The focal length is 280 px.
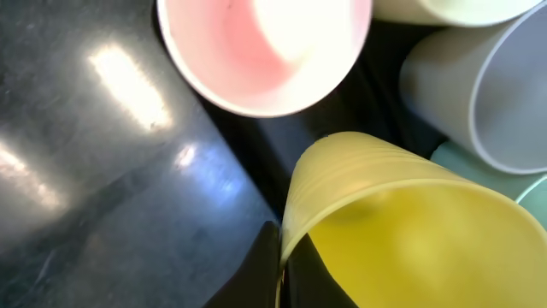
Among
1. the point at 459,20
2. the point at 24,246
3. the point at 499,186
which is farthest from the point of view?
the point at 24,246

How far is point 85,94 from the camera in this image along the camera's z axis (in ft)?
0.60

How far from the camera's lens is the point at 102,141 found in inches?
7.64

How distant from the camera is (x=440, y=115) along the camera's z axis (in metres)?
0.15

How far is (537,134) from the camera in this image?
14.8 cm

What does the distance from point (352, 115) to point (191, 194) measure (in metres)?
0.14

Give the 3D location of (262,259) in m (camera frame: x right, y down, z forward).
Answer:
(-0.001, 0.028, 0.074)

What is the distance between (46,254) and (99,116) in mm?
120

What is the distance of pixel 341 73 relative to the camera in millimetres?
112

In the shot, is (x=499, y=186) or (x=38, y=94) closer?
(x=499, y=186)

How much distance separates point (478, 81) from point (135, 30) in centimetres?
19.3

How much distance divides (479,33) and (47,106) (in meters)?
0.25

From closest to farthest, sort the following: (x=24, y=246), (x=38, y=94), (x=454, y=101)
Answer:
(x=454, y=101) → (x=38, y=94) → (x=24, y=246)

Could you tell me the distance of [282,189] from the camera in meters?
0.22

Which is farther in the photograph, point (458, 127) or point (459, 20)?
point (458, 127)

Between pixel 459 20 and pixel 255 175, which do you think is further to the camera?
pixel 255 175

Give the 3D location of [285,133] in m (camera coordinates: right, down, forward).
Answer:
(0.014, -0.016, 0.208)

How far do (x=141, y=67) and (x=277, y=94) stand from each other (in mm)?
112

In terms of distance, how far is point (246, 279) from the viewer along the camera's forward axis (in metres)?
0.07

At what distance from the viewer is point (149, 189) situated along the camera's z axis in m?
0.21

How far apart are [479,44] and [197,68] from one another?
12.7cm

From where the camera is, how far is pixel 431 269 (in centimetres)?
11.8

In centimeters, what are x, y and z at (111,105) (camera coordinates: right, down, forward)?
(-10.6, -3.4, 18.8)
